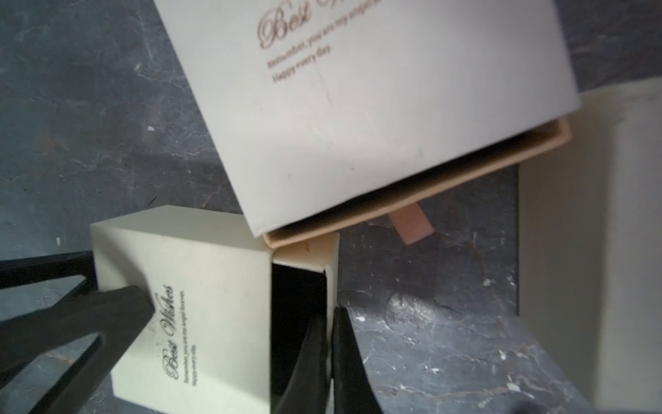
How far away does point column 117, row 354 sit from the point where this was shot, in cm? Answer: 8.4 cm from the camera.
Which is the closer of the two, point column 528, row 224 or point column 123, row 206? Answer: Point column 528, row 224 is nearer the lens.
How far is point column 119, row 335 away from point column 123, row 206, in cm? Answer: About 7.8 cm, straight-line.
